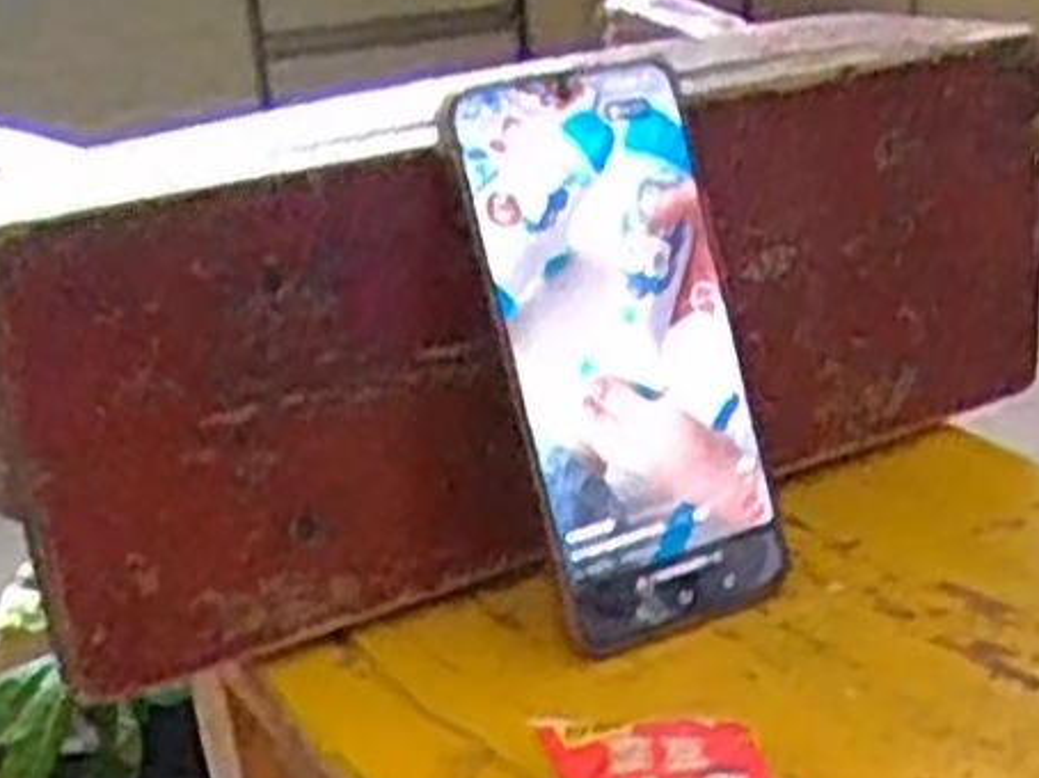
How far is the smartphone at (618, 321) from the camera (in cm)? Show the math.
Opposite edges: (547, 72), (688, 627)
Real size parallel to the image plane ≈ 16.6 cm
Size in pixels = √((688 - 547)² + (627 - 72)²) = 573 px
Focal length ≈ 1690 px
Depth = focal length × real size / size in pixels = 1690 × 16.6 / 573 = 49.0 cm
